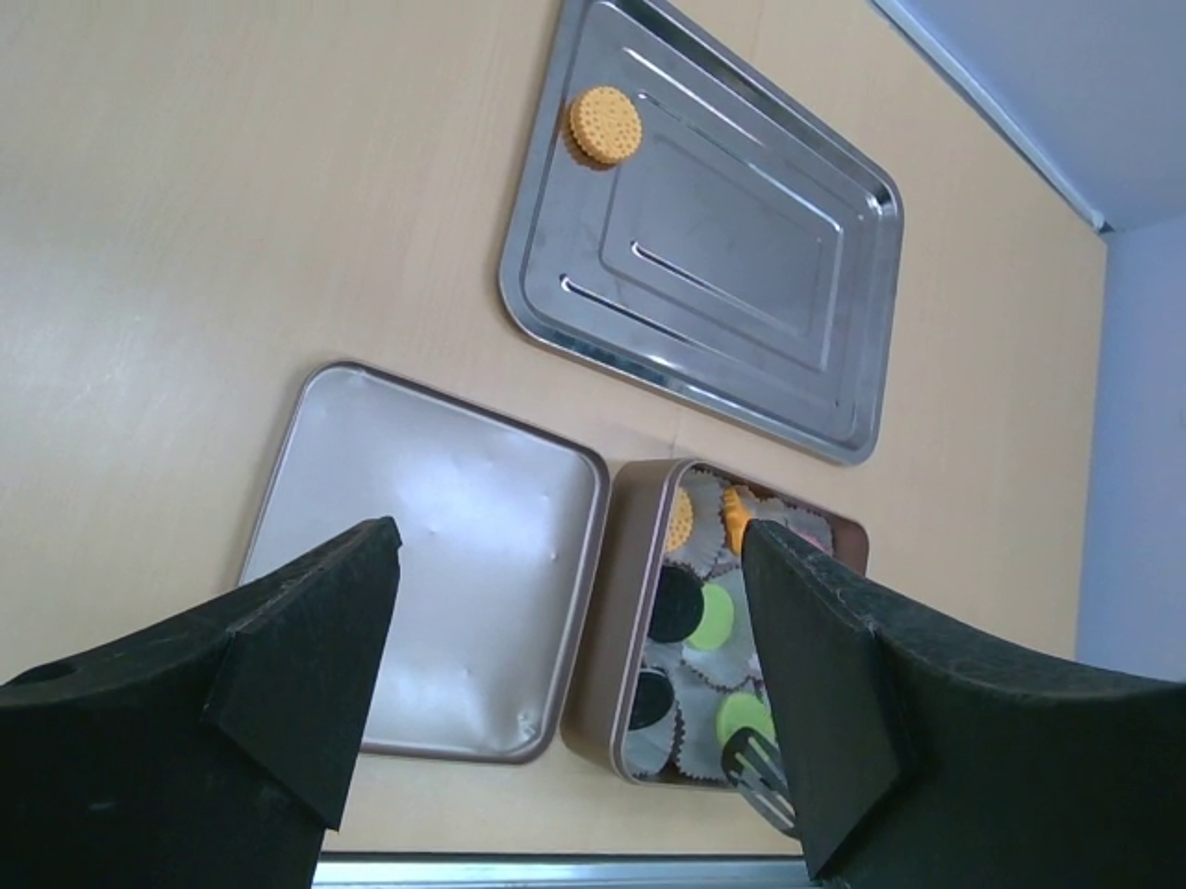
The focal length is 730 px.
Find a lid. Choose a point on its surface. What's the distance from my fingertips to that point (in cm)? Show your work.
Where the fingertips would meet: at (569, 533), depth ~ 14.9 cm
Lid: at (427, 556), depth ~ 38.1 cm
Forward = object depth - fingertip depth = 38.1 - 14.9 = 23.2 cm
Right of the fingertips ~ -8.4 cm
Down from the fingertips ~ 3.7 cm
Distance = sqrt(forward**2 + right**2 + down**2) = sqrt(23.2**2 + (-8.4)**2 + 3.7**2) = 24.9 cm
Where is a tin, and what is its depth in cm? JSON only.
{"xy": [621, 613], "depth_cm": 40.7}
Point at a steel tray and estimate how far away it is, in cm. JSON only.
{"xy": [742, 241], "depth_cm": 52.4}
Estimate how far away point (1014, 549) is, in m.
0.717
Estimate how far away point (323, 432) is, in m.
0.354
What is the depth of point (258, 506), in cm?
33.7
